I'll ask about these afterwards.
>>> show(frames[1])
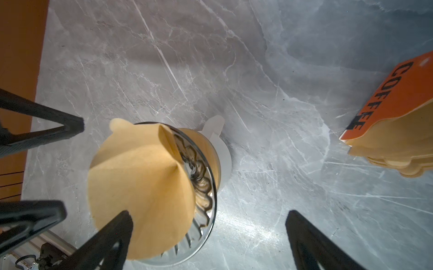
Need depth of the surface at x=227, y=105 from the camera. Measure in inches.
10.7 inches
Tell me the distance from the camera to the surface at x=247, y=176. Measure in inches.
10.3 inches
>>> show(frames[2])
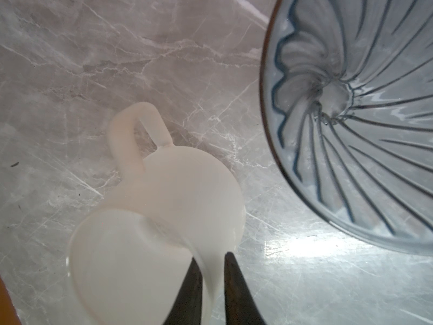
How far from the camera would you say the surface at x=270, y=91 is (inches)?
2.4 inches
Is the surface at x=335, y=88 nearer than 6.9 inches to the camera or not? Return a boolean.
True
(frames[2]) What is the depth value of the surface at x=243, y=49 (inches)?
5.3 inches
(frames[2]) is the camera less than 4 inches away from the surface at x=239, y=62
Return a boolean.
False
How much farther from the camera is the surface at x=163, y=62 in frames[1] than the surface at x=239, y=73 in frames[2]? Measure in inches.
6.7 inches
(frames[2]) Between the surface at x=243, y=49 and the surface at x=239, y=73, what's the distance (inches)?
0.6 inches
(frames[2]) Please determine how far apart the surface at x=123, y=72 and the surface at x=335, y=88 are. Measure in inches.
6.6 inches
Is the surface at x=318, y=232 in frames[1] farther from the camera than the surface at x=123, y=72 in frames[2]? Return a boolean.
False
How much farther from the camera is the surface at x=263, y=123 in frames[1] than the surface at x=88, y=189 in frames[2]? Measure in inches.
2.8 inches
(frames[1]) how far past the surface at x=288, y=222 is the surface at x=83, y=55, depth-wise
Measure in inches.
10.9 inches
